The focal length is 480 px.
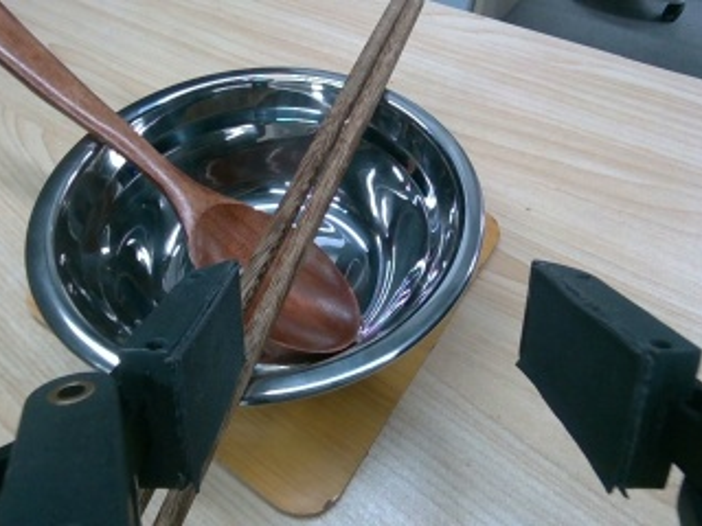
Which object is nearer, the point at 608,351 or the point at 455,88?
the point at 608,351

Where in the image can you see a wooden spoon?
(248,244)

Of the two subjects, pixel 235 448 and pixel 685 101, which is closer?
pixel 235 448

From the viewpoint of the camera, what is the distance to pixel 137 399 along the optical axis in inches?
2.55

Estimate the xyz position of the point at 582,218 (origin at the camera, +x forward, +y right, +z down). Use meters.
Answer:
(0.208, 0.101, -0.020)

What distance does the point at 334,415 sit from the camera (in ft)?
0.496

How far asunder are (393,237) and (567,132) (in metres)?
0.133

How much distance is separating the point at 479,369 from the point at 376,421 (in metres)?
0.042

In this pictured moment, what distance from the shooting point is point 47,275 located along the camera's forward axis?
0.409 feet

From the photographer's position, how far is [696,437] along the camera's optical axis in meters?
0.065

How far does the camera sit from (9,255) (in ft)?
0.631

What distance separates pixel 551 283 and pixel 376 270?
0.092 meters

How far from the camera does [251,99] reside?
185 mm

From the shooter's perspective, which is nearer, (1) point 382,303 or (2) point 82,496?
(2) point 82,496

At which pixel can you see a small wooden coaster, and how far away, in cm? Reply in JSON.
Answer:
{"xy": [308, 465], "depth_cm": 14.2}

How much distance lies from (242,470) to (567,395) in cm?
9.9

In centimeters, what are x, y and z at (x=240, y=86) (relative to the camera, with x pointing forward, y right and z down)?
(18.3, -4.3, -6.8)

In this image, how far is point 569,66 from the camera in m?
0.281

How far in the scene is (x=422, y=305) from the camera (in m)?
0.123

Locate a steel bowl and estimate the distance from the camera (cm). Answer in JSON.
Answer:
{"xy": [435, 154], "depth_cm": 16.1}
